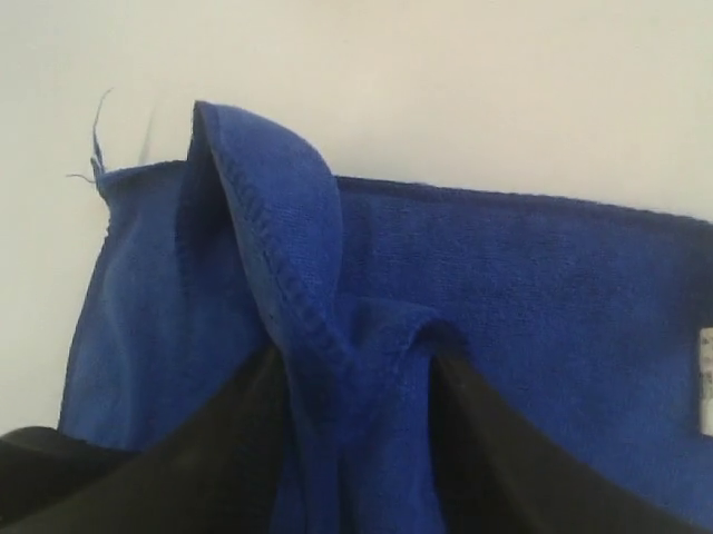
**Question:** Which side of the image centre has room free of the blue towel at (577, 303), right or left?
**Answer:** Left

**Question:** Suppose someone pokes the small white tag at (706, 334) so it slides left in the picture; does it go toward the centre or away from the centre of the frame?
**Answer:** Toward the centre

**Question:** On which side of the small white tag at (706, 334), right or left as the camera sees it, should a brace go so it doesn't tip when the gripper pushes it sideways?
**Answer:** Right

